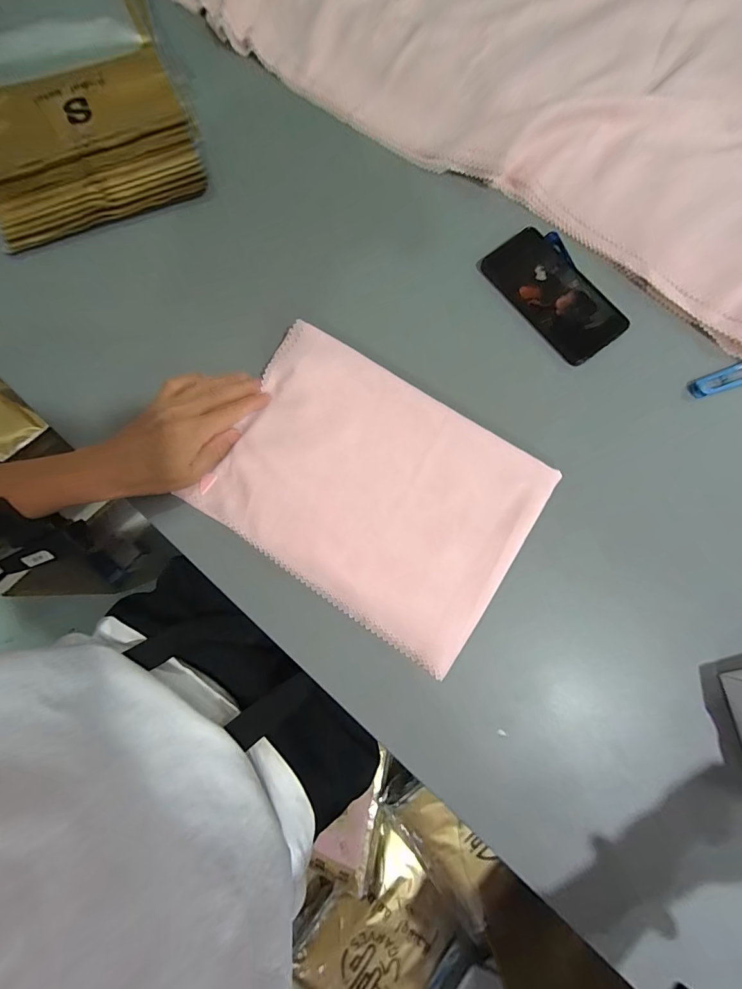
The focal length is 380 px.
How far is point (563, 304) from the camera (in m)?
0.422
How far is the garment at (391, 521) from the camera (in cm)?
36.9
